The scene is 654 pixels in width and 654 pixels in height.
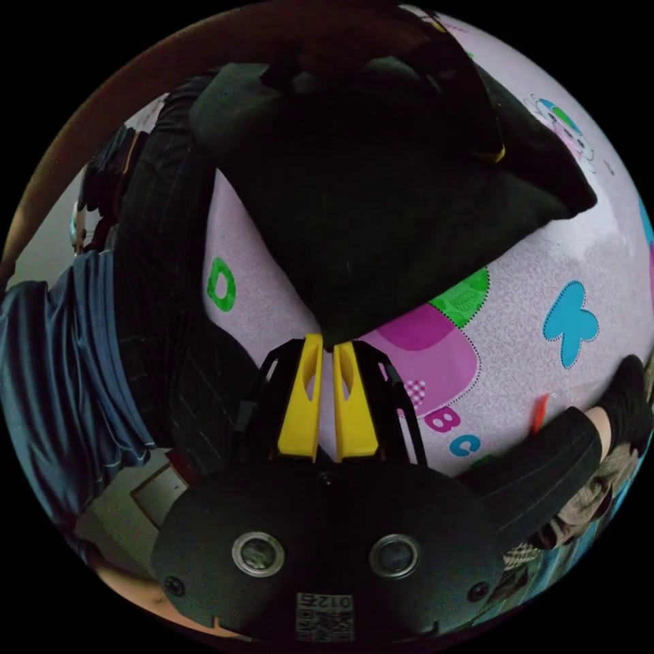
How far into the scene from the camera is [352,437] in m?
0.062

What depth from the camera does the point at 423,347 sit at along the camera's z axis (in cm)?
17.0

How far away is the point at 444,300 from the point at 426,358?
2.31 inches

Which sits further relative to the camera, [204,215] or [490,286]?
[204,215]

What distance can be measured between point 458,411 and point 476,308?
11.3 cm

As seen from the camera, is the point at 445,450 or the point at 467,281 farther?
the point at 445,450

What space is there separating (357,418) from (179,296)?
1.118 feet

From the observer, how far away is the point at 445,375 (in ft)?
0.549

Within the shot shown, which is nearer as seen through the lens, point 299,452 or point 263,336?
point 299,452

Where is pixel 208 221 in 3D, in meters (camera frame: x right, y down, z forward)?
(-0.199, -0.183, 0.247)

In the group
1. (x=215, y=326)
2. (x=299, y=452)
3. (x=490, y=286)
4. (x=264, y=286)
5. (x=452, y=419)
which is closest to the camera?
(x=299, y=452)

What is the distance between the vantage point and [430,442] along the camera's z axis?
0.196 metres

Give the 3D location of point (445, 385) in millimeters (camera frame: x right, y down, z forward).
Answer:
(119, 54, 169)

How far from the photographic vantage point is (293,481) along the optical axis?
0.043 meters

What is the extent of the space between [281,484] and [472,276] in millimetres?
186

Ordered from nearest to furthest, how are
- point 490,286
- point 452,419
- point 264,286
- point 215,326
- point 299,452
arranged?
point 299,452
point 490,286
point 452,419
point 264,286
point 215,326

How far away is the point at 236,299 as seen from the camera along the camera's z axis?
259 millimetres

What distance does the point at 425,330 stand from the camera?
0.165 metres

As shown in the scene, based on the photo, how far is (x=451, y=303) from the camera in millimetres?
147

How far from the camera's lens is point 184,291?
269mm

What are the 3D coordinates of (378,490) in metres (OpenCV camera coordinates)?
(0.014, 0.044, 0.041)

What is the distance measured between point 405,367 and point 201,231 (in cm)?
36.4

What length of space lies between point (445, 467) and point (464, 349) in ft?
0.598
